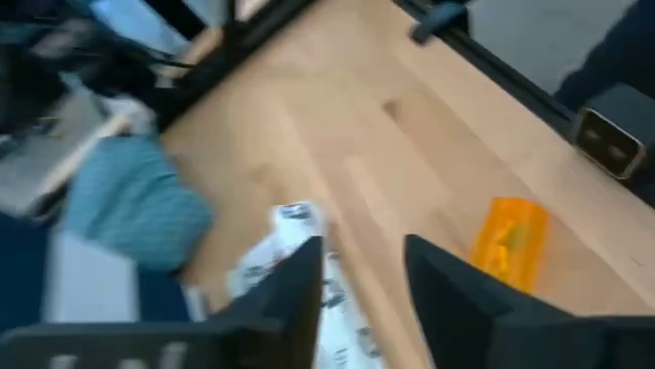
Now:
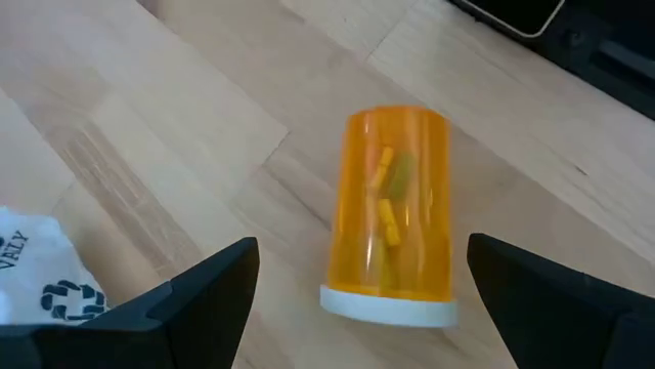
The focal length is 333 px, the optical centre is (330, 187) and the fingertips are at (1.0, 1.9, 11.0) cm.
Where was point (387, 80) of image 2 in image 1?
[523, 184]
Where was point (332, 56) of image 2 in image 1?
[493, 163]
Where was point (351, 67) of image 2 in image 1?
[503, 172]
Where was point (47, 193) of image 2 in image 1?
[315, 194]
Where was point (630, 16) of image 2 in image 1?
out of view
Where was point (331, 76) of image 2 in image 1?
[489, 174]
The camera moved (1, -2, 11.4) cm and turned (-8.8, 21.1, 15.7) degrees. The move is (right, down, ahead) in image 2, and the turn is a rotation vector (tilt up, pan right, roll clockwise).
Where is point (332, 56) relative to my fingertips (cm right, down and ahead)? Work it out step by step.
Match in image 1: (493, 163)
Lens distortion: small
With the camera's turn undone = (493, 163) rotated by (8.8, -21.1, -15.7) degrees = (345, 91)
Parallax in y = 91 - 56 = 35 px
Pixels from centre = 91 - 187 = -96 px
Depth = (focal length * move down - pixels from centre * move ahead) / parallax = (333 * (-2) - (-96) * 11.4) / 35 = (-666 - (-1094.4)) / 35 = 428.4 / 35 = 12.2 cm
Right of the camera = (x - centre x) * depth / focal length = (332 - 330) * 12.2 / 333 = 0.1 cm
Down from the camera = (y - centre y) * depth / focal length = (56 - 187) * 12.2 / 333 = -4.8 cm
From the fingertips = (right, down, depth) - fingertips = (0.1, -4.8, 12.2) - (1.0, 1.9, 11.0) = (-0.9, -6.7, 1.2) cm
Between the fingers? no
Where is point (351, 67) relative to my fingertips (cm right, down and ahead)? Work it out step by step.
Match in image 1: (503, 172)
Lens distortion: small
With the camera's turn undone = (503, 172) rotated by (8.8, -21.1, -15.7) degrees = (355, 97)
Parallax in y = 97 - 67 = 30 px
Pixels from centre = 97 - 187 = -90 px
Depth = (focal length * move down - pixels from centre * move ahead) / parallax = (333 * (-2) - (-90) * 11.4) / 30 = (-666 - (-1026)) / 30 = 360 / 30 = 12.0 cm
Right of the camera = (x - centre x) * depth / focal length = (351 - 330) * 12.0 / 333 = 0.8 cm
Down from the camera = (y - centre y) * depth / focal length = (67 - 187) * 12.0 / 333 = -4.3 cm
From the fingertips = (right, down, depth) - fingertips = (0.8, -4.3, 12.0) - (1.0, 1.9, 11.0) = (-0.2, -6.2, 1.0) cm
Between the fingers? no
